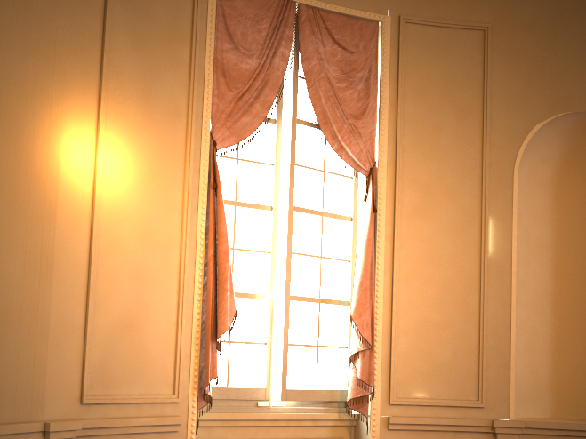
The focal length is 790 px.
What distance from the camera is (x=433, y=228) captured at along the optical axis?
5.72m

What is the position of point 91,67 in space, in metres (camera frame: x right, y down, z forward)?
(-1.13, -0.85, 4.46)

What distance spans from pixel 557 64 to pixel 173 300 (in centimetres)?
336

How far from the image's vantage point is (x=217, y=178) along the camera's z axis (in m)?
5.03

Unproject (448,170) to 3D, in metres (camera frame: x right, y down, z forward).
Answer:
(1.13, -0.35, 5.81)

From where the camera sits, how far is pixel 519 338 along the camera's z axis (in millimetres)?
5891

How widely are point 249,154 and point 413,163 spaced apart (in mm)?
1198

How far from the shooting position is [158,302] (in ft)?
15.3

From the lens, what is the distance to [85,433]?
4.17m

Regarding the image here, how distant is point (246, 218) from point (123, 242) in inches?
44.1

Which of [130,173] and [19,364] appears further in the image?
[130,173]

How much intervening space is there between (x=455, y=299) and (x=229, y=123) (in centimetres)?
204

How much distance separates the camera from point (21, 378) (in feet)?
12.7

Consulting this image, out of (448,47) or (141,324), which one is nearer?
(141,324)

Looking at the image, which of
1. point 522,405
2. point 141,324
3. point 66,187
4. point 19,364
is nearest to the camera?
point 19,364

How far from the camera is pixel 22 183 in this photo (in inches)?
157

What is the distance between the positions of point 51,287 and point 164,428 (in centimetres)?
113

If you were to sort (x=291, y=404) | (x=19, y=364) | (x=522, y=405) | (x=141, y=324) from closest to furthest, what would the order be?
1. (x=19, y=364)
2. (x=141, y=324)
3. (x=291, y=404)
4. (x=522, y=405)

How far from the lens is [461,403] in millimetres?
5519

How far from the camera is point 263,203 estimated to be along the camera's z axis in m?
5.51

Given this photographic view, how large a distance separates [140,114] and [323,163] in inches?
59.5

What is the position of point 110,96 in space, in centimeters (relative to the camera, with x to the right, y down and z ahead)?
(-104, -70, 456)
